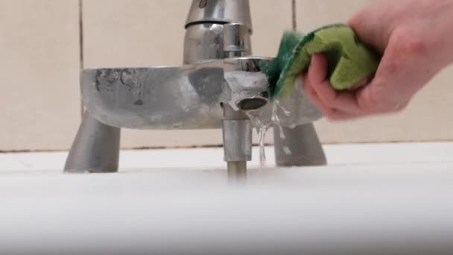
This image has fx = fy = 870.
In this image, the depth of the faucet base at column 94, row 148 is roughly 0.823 m.
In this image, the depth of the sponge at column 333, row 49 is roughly 0.622 m.
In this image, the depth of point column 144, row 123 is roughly 0.731 m.
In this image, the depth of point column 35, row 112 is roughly 0.963 m.
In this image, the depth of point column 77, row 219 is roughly 0.425 m.
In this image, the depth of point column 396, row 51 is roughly 0.594 m.
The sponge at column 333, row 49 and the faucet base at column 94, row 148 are 0.294 m apart.
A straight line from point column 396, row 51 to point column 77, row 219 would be 0.271 m long.
